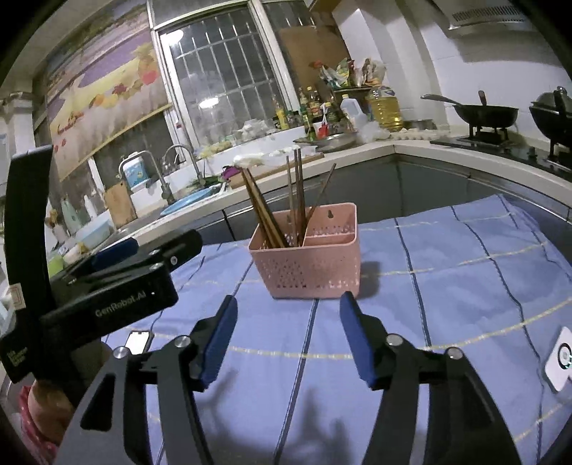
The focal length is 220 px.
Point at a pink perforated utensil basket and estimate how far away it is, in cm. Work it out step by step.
Position in the image: (322, 268)
Opposite edges: (252, 257), (359, 248)
Span in pixels = sqrt((359 - 252)^2 + (257 - 248)^2) = 107 px
Actual span: about 15.7 cm
Distance from the camera = focal length * actual span / span in pixels = 220 * 15.7 / 107 = 32.3 cm
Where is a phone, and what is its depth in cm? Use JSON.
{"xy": [138, 343], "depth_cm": 33.5}
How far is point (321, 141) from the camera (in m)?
0.915
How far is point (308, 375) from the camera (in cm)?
23.8
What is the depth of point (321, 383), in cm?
22.4
